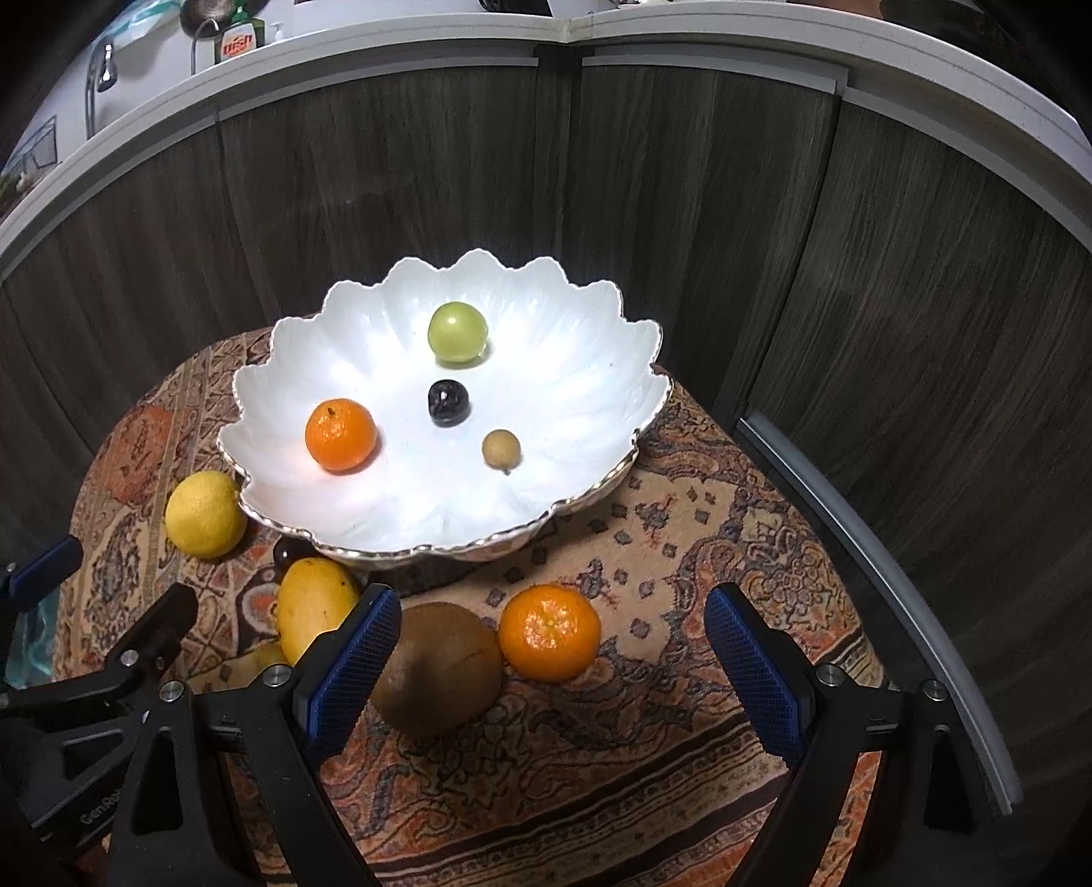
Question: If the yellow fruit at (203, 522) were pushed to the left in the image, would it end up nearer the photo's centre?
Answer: no

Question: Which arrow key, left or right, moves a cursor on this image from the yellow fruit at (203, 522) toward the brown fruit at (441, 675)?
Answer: right

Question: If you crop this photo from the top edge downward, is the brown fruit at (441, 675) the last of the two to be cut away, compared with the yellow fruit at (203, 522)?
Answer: yes

